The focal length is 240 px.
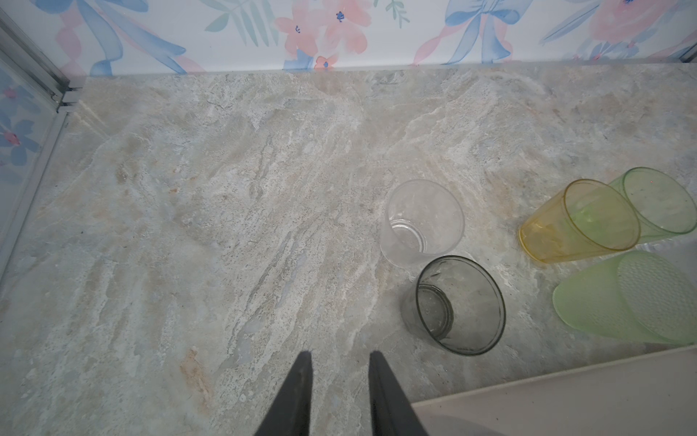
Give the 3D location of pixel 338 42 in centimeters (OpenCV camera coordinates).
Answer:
(-0.8, -28.0, 40.7)

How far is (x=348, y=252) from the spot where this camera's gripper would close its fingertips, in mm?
200

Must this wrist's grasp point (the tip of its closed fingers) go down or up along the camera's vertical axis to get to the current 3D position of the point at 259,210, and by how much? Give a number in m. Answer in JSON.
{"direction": "up", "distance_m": 0.066}

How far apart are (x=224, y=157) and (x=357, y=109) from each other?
0.21m

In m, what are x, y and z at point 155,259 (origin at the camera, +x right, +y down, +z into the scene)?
(-0.211, 0.038, 0.276)

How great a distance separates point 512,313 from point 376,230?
175 millimetres

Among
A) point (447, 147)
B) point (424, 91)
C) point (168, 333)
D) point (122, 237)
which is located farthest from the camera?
point (424, 91)

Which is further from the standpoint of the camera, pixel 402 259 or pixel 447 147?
pixel 447 147

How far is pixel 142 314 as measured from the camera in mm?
254

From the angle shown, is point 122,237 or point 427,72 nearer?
point 122,237

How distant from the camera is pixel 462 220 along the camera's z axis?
0.23 meters

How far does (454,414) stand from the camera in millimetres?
233

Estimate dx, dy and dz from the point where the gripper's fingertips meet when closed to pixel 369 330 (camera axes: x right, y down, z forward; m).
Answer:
(0.029, 0.056, 0.168)

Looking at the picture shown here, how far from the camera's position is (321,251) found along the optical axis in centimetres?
29.2

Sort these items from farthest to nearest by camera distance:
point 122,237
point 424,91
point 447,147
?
point 424,91 → point 447,147 → point 122,237

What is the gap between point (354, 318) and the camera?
0.27 meters

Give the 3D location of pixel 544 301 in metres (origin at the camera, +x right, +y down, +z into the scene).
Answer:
(0.235, 0.086, 0.286)

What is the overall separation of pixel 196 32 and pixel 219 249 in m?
0.32

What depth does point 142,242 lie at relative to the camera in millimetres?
282

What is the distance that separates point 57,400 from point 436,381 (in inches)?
13.97

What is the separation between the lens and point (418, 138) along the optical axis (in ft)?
1.21

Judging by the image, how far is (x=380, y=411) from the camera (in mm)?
67

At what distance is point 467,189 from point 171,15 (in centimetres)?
47.4

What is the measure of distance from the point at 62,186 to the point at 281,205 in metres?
0.27

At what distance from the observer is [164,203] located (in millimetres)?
302

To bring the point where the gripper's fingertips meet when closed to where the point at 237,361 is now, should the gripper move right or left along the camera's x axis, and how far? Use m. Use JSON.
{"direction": "left", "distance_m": 0.104}
